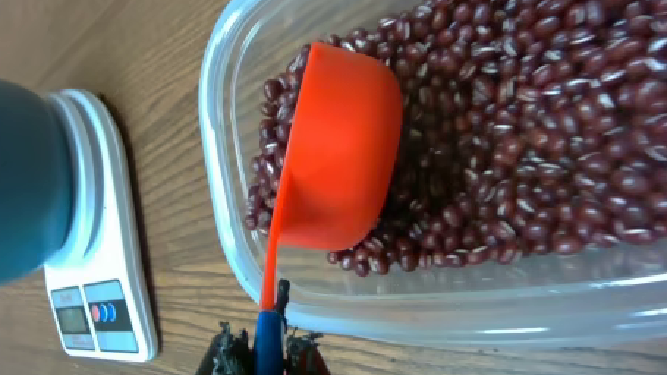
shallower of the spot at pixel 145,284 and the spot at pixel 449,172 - The spot at pixel 449,172
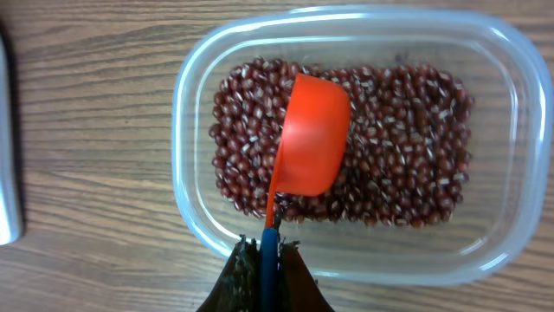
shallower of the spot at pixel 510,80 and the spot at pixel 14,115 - The spot at pixel 510,80
